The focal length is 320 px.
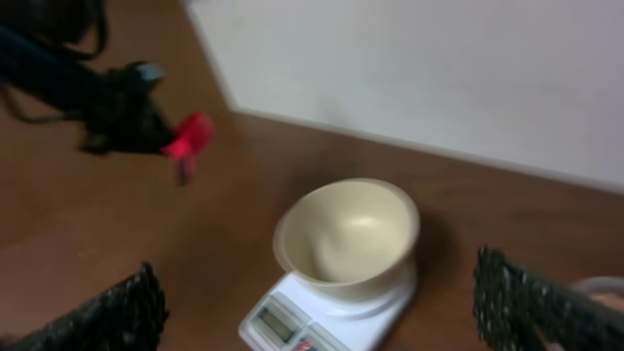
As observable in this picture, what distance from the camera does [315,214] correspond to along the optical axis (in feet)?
1.493

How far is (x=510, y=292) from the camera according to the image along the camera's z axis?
7.4 cm

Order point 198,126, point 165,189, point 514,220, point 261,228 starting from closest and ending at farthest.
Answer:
point 198,126 → point 514,220 → point 261,228 → point 165,189

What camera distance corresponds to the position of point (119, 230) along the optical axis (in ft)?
2.331

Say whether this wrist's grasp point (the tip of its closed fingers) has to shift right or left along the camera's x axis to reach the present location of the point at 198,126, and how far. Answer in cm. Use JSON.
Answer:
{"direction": "left", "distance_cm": 13.3}

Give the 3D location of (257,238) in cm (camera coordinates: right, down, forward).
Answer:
(-9.1, 11.5, 56.4)

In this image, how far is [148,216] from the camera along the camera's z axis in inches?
28.37

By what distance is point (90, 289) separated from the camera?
1.909 feet

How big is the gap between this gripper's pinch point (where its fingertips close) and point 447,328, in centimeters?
33.5

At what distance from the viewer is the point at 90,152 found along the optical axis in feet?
1.144

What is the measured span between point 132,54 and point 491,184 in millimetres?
934

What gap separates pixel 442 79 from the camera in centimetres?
51.4

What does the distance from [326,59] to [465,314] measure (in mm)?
524

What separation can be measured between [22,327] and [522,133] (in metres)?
0.893

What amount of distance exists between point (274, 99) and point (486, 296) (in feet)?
2.803

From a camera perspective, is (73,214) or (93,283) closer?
(93,283)

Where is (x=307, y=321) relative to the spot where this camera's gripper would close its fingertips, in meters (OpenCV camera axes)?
(-0.002, 0.146, 0.293)

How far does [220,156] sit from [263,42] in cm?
31.6

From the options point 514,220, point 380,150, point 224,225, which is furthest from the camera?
point 380,150

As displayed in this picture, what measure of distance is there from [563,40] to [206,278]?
59.9 centimetres

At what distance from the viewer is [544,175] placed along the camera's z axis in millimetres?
490

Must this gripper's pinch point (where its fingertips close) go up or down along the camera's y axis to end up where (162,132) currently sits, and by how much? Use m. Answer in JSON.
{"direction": "up", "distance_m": 0.085}

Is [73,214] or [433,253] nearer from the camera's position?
[433,253]

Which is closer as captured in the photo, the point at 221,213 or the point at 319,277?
the point at 319,277

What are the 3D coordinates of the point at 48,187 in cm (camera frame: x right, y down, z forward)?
(-69.9, 3.7, 83.9)

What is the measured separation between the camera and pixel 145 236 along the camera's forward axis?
66.5 centimetres

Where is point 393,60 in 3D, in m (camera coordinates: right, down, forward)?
(0.149, -0.199, 0.556)
